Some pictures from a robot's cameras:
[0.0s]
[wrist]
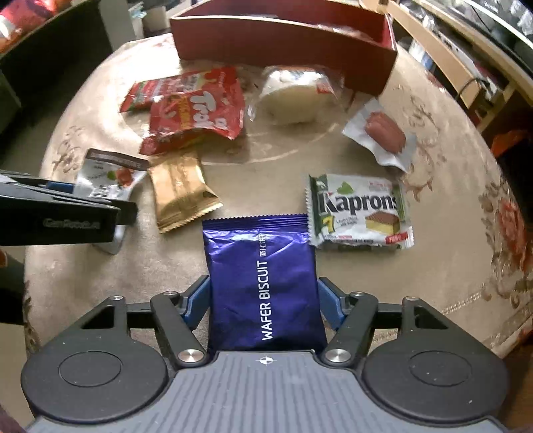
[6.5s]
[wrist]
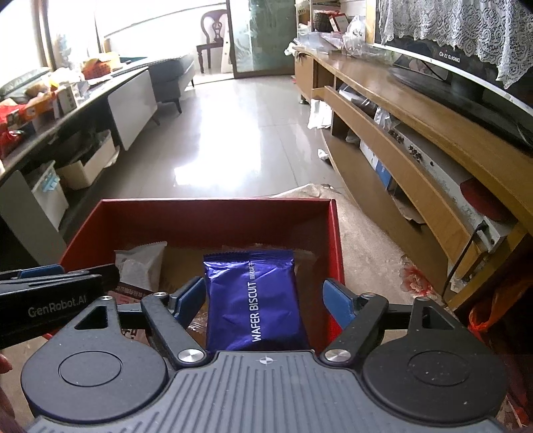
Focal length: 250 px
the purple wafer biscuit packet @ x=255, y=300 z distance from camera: 17.8 cm.
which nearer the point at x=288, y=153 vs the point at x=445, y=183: The point at x=445, y=183.
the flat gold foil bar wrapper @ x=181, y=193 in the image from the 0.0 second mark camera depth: 17.6 cm.
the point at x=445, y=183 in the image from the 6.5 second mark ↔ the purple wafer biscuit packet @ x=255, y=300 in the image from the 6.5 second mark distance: 32.8 cm.
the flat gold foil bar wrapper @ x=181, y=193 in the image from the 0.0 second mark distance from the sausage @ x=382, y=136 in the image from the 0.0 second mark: 17.0 cm.
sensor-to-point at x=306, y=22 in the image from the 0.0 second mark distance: 31.0 cm.
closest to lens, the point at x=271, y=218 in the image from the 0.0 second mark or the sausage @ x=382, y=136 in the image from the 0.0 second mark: The point at x=271, y=218 in the image from the 0.0 second mark.
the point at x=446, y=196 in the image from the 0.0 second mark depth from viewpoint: 19.3 cm.
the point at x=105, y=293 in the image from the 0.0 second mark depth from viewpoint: 15.3 cm.
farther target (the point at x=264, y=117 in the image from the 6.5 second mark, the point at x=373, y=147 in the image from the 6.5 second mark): The point at x=264, y=117 in the image from the 6.5 second mark.
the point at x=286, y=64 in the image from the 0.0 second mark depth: 25.0 cm.
